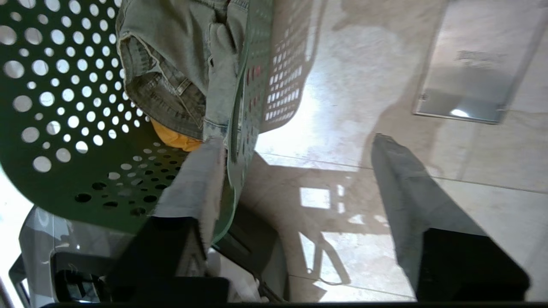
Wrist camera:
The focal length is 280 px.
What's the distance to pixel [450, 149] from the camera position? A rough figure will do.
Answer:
59 centimeters
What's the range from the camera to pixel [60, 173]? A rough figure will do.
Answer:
38 centimeters
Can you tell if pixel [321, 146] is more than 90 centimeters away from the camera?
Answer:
no
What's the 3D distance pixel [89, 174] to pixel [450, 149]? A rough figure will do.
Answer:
67 centimeters
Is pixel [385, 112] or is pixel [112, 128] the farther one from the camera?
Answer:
pixel [385, 112]
